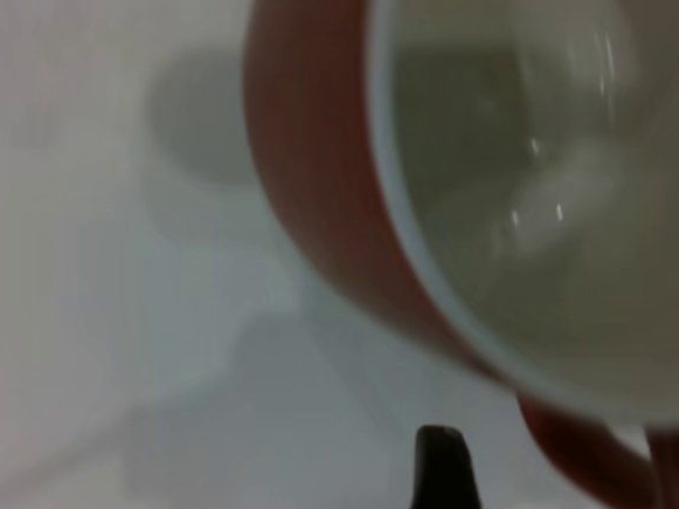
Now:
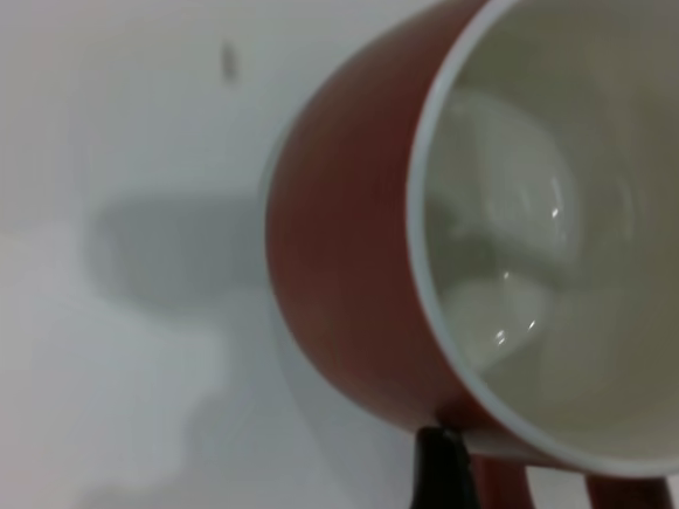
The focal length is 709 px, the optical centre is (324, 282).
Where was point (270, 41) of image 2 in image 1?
out of view
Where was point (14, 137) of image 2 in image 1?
out of view
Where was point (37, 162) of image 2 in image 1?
out of view
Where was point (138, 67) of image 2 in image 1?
out of view
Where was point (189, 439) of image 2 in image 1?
out of view
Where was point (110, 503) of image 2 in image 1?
out of view
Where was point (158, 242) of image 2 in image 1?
out of view
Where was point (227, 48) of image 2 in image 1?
out of view
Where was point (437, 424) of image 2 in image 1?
on the gripper
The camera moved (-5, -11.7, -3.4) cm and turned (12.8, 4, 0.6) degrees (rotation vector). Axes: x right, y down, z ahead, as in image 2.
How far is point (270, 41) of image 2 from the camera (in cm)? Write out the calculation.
Same point in image 1: out of view, so can't triangulate
Depth ≈ 17.7 cm
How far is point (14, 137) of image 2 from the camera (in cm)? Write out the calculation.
Same point in image 1: out of view, so can't triangulate
Depth ≈ 16.2 cm
